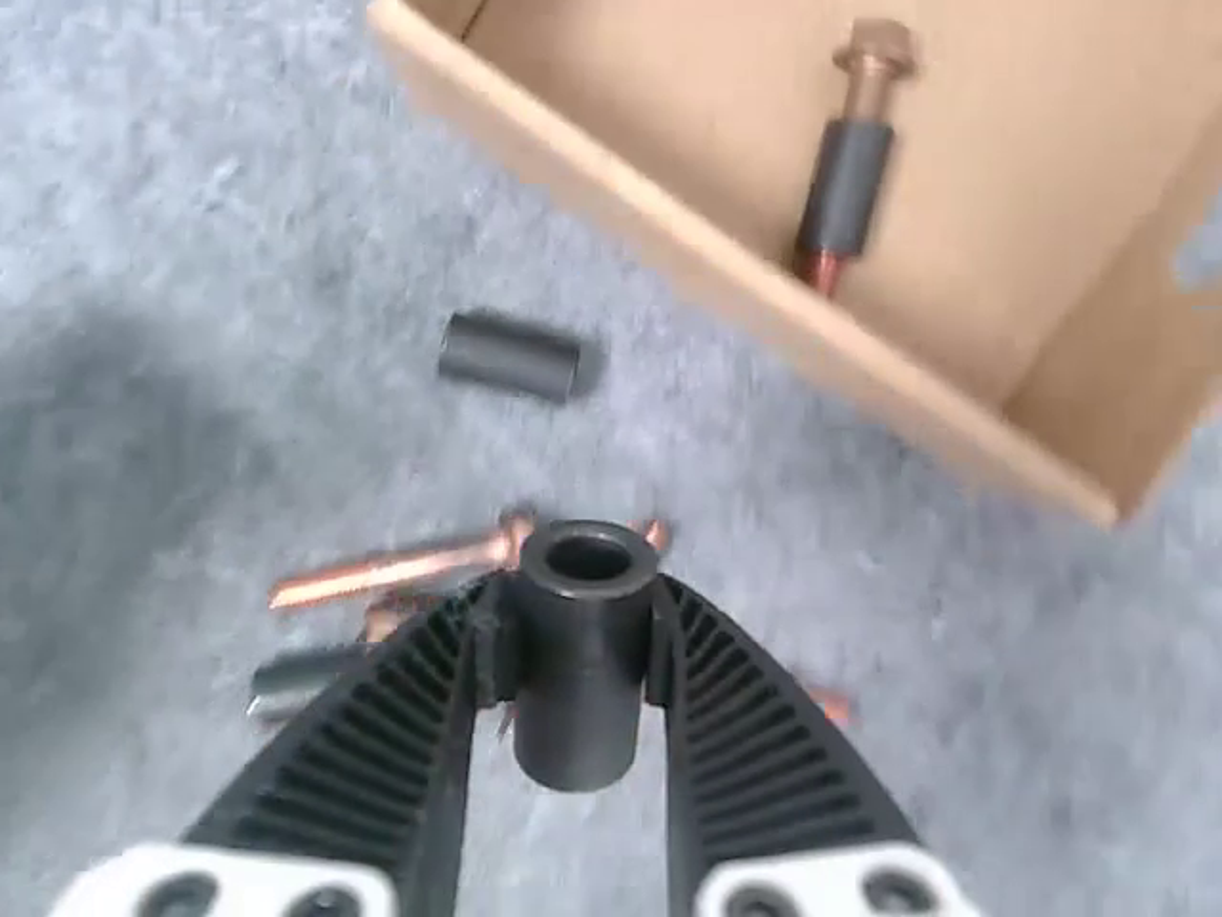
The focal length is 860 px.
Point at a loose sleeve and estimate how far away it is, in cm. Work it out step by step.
Position in the image: (510, 356)
Edge pixels: (444, 340), (578, 371)
Size in pixels = √((578 − 444)² + (371 − 340)²) = 138 px
Real size ≈ 3.5 cm
Depth = focal length × real size ÷ size in pixels = 860 × 3.5 ÷ 138 = 21.8 cm
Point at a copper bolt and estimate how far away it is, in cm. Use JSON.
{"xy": [384, 570], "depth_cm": 23.1}
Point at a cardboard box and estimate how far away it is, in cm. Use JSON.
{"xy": [726, 268], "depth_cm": 17.1}
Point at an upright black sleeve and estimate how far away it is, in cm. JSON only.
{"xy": [577, 677], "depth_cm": 11.7}
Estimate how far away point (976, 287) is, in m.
0.245
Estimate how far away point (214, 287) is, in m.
0.225
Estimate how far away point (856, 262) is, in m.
0.240
